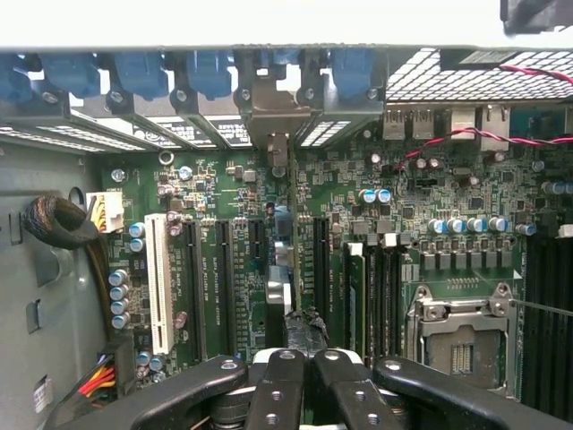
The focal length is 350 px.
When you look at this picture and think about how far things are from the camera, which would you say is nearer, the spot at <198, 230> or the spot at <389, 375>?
The spot at <389, 375> sits closer.
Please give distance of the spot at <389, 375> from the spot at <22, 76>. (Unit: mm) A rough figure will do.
Estimated: 137 mm.
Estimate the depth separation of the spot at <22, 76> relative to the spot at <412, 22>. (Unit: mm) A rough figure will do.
Around 31 mm deeper.
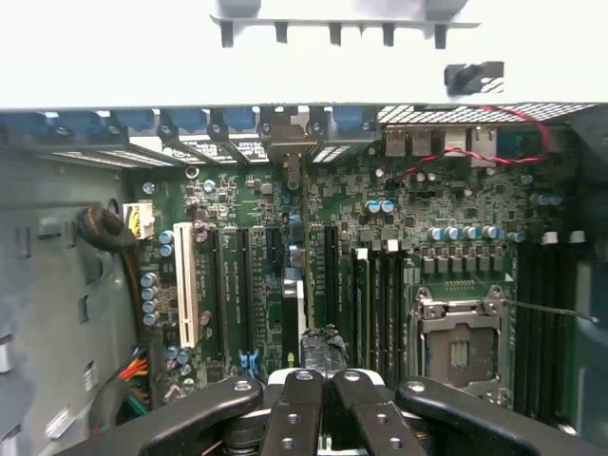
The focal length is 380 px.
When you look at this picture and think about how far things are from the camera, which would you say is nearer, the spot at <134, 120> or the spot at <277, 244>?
The spot at <134, 120> sits closer.
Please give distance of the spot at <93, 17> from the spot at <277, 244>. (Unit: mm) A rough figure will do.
Estimated: 207 mm.
